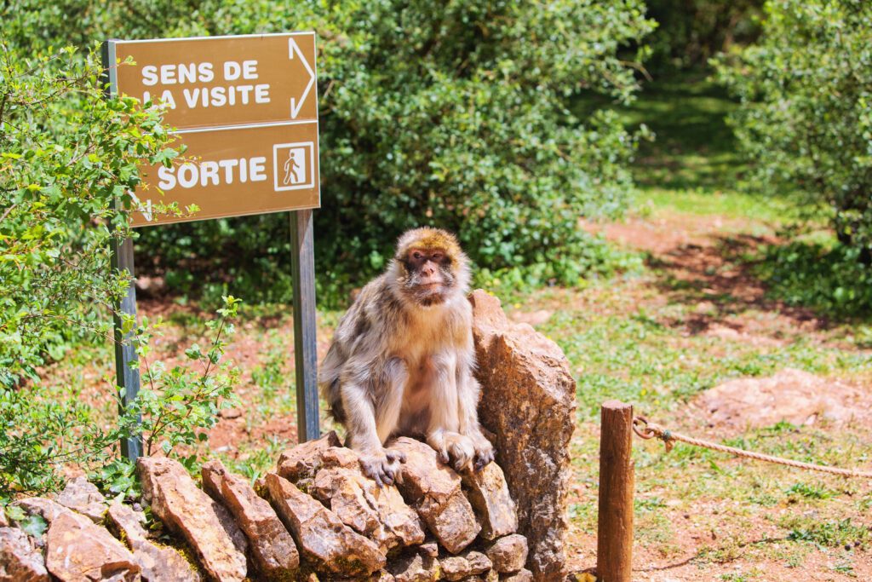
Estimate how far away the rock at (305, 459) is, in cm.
426.2
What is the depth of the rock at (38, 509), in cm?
367.2
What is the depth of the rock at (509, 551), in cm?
452.0
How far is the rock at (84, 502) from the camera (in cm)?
391.4
